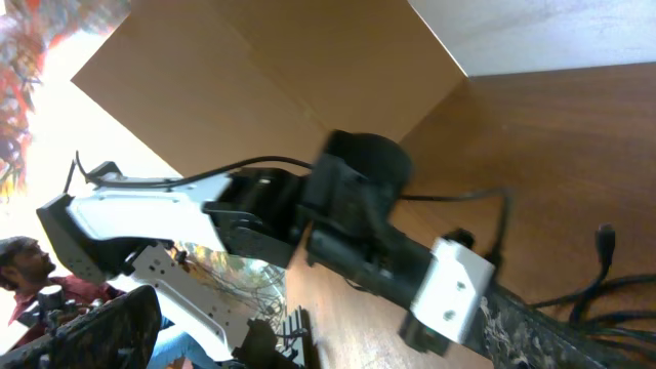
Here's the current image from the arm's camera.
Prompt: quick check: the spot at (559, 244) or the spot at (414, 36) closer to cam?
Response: spot at (559, 244)

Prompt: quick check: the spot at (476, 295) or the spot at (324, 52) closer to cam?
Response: spot at (476, 295)

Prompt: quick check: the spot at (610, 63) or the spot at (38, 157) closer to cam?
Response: spot at (610, 63)

